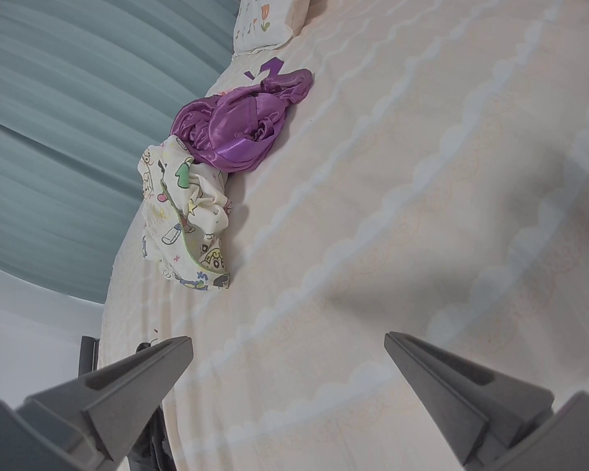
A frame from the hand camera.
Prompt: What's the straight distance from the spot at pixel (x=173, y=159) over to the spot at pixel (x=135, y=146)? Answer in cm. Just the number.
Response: 143.0

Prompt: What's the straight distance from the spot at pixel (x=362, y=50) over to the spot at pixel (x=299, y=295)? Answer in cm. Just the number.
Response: 29.6

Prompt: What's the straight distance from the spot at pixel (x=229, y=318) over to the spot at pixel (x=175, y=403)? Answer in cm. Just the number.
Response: 16.6

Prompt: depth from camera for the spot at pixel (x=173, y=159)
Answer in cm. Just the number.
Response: 23.5

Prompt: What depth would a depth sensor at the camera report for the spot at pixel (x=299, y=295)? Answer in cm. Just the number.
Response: 16.0

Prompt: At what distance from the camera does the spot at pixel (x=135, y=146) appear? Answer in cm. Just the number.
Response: 117.1

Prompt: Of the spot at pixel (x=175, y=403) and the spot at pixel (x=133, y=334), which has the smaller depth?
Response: spot at pixel (x=175, y=403)

